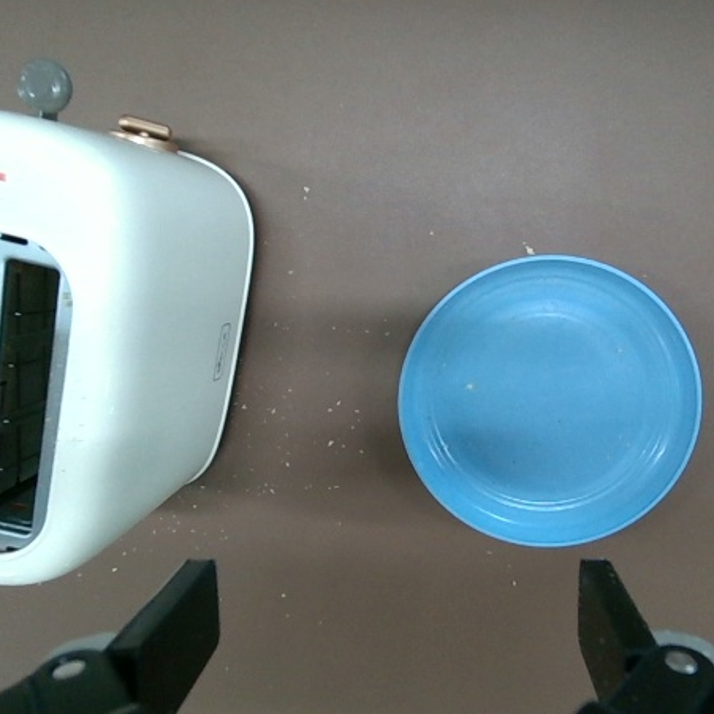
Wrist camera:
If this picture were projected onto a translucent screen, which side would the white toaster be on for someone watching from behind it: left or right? right
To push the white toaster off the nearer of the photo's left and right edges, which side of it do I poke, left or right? right
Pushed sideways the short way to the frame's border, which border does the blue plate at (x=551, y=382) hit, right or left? right
